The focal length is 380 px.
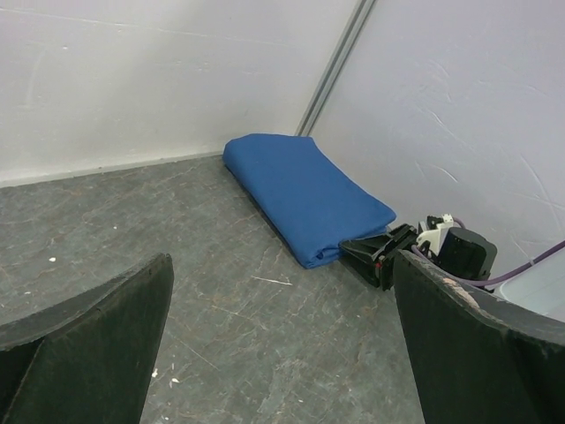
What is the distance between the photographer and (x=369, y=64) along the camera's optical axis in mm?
856

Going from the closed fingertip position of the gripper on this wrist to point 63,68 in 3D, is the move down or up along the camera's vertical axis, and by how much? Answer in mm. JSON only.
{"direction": "up", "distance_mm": 215}

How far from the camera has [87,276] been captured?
494mm

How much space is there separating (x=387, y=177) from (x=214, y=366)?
591 mm

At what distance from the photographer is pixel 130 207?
61.1 centimetres

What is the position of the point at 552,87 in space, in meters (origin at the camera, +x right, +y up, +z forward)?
(0.458, 0.210, 0.636)

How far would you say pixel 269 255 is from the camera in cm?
64.7

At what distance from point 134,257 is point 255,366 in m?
0.23

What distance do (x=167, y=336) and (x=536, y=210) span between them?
66.6cm

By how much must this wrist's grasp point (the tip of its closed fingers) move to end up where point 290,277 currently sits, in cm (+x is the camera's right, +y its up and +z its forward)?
(1.3, -8.9, 47.9)

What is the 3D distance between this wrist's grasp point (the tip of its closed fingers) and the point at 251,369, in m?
0.38

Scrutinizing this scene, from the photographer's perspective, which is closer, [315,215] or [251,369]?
[251,369]

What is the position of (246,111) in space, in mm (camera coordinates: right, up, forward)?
(-77, 216, 823)

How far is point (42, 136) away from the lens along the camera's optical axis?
0.56 metres

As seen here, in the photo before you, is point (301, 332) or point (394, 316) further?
point (394, 316)

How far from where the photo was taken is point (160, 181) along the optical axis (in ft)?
2.24

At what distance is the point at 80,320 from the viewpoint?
84 millimetres

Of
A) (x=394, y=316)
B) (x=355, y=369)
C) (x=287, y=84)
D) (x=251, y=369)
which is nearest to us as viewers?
(x=251, y=369)

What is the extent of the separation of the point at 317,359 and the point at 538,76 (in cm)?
60.0

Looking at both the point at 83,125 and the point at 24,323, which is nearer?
the point at 24,323

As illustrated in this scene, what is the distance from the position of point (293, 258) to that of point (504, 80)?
1.637ft

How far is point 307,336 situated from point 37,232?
15.73 inches

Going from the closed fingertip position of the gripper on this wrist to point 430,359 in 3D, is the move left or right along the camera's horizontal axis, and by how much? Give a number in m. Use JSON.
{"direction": "right", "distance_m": 0.043}

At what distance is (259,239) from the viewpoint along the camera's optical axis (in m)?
0.67

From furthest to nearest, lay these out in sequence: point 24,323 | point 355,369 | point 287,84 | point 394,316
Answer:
point 287,84 > point 394,316 > point 355,369 > point 24,323

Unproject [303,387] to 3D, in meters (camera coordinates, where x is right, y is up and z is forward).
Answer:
(0.027, -0.228, 0.493)

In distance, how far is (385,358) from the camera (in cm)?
58.1
